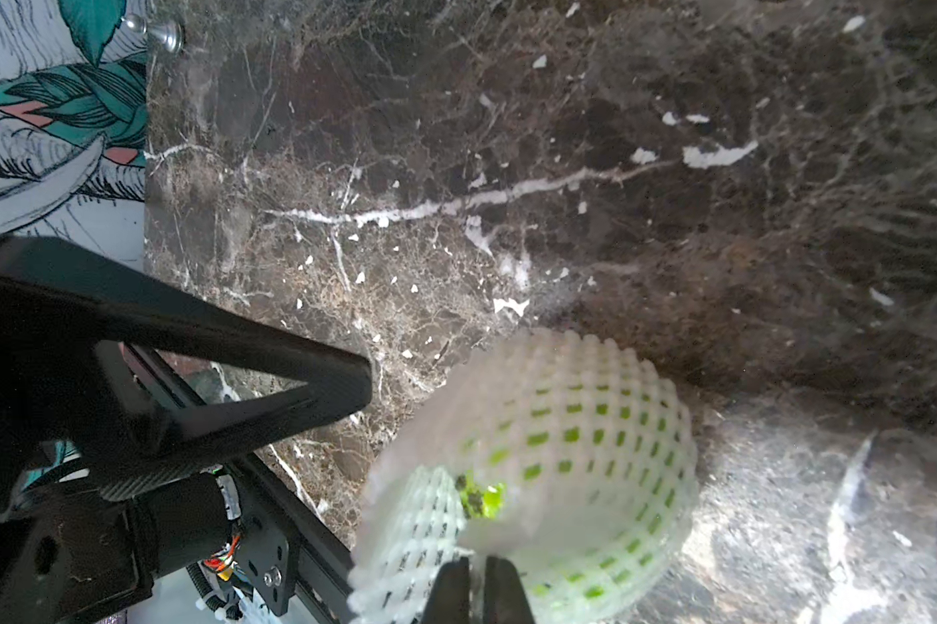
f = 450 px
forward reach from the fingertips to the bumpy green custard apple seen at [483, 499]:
2 cm
